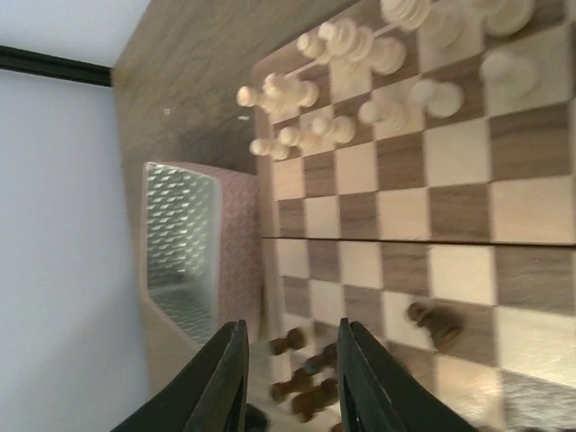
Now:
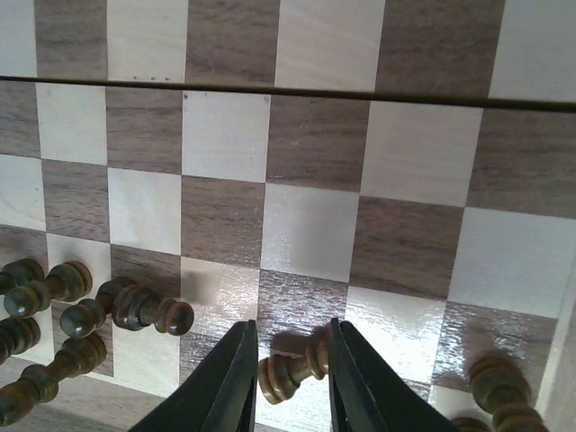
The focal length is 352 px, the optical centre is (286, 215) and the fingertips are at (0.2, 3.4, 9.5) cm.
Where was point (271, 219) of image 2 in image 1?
[505, 332]
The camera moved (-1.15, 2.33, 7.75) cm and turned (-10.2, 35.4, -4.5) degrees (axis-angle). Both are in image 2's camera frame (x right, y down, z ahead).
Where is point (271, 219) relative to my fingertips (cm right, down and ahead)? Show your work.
Match in image 1: (505, 332)
Lens distortion: small
Without the rotation = (505, 332) rotated by (10.2, -35.4, 4.5) degrees = (255, 259)
Disparity in y = 259 - 219 = 40 px
Pixels from centre = 259 - 215 = 44 px
Depth = (focal length * move down - pixels from centre * move ahead) / disparity = (352 * 2.33 - 44 * 7.75) / 40 = (820.16 - 341) / 40 = 479.16 / 40 = 12.0 cm
Right of the camera = (x - centre x) * depth / focal length = (271 - 286) * 12.0 / 352 = -0.5 cm
Down from the camera = (y - centre y) * depth / focal length = (219 - 215) * 12.0 / 352 = 0.1 cm
Offset = (right, down, depth) - fingertips = (-0.5, 0.1, 12.0) - (0.2, 3.4, 9.5) = (-0.7, -3.3, 2.5) cm
Between the fingers? no
